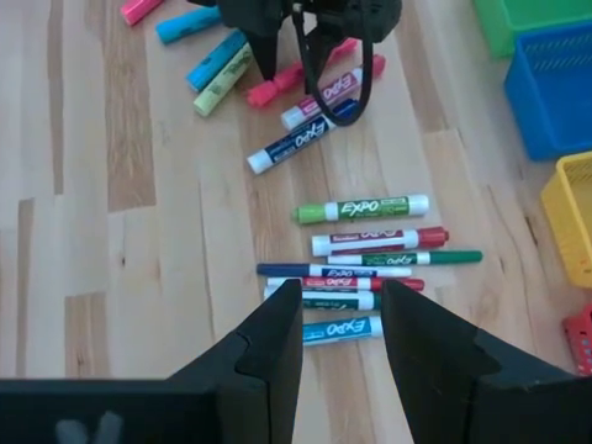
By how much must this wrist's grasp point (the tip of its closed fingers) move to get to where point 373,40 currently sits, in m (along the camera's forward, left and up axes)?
(0.199, -0.047, 0.159)

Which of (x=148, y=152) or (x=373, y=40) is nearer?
(x=373, y=40)

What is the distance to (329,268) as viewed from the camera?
1.153 ft

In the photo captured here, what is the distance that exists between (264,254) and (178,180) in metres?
0.11

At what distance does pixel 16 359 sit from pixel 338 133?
1.175ft

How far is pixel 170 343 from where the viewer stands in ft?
1.16

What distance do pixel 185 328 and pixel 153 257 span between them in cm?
7.3

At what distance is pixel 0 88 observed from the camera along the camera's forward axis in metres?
0.42

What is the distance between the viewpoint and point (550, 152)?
1.096ft

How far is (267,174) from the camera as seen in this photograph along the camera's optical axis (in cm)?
38.8

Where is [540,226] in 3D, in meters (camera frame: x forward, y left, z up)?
(0.364, -0.226, -0.004)

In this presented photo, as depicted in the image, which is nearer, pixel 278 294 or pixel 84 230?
pixel 278 294

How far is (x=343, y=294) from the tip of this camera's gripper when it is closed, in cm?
23.6

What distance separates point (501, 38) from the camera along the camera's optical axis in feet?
1.24

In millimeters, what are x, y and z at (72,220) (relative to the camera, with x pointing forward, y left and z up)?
(384, 213, 2)

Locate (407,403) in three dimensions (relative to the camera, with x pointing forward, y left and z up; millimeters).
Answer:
(85, -24, -39)

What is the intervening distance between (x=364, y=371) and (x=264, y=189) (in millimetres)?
187

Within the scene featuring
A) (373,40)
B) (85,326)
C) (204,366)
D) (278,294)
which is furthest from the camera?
(85,326)

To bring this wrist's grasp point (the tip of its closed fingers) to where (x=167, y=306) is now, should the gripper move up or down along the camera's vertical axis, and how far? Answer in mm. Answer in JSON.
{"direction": "down", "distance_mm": 57}

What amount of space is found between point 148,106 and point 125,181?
0.271ft

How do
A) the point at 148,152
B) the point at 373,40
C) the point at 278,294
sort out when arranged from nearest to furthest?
1. the point at 278,294
2. the point at 373,40
3. the point at 148,152

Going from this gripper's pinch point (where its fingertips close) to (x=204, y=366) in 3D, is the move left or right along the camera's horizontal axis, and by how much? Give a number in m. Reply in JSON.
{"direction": "left", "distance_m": 0.027}

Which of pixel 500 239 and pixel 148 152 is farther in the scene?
pixel 148 152

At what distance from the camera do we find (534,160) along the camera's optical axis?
14.80 inches

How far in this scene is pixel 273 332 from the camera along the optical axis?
2.90 inches

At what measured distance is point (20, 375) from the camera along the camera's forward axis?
351mm

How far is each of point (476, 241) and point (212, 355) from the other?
347 mm
